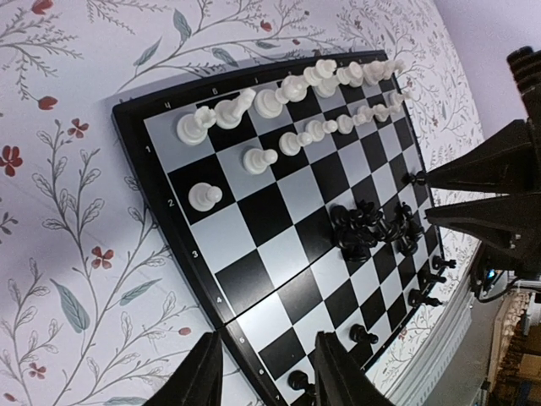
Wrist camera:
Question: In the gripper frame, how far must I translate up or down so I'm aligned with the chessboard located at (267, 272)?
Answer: 33 mm down

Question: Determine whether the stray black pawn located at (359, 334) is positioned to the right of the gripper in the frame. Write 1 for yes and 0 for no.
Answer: 1

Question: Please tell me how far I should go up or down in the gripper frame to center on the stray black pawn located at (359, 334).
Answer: 109 mm down

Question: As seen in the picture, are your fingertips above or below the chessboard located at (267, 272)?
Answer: below

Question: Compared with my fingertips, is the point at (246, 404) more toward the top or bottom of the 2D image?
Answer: bottom

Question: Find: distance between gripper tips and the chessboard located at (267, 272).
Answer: roughly 86 mm

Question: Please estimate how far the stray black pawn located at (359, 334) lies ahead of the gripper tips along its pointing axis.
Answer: roughly 84 mm

